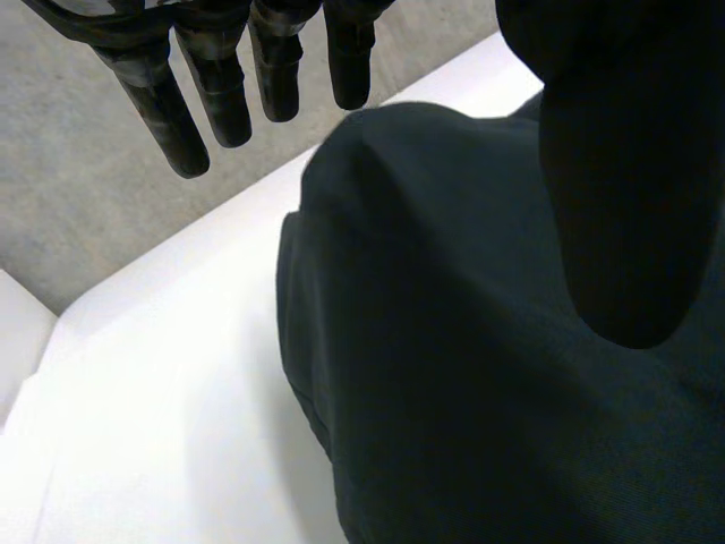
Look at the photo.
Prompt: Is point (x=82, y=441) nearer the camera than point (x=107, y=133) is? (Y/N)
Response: Y.

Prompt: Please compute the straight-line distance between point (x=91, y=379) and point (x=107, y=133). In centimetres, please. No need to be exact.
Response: 31 centimeters.

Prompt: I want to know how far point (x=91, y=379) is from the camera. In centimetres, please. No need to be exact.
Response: 40 centimeters.

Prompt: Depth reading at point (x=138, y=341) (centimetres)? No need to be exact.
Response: 42 centimeters.

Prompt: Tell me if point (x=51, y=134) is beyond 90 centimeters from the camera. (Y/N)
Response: N.

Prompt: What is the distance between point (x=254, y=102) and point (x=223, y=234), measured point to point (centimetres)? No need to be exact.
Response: 19 centimeters.

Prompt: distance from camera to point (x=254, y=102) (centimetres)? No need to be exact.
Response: 59 centimeters.

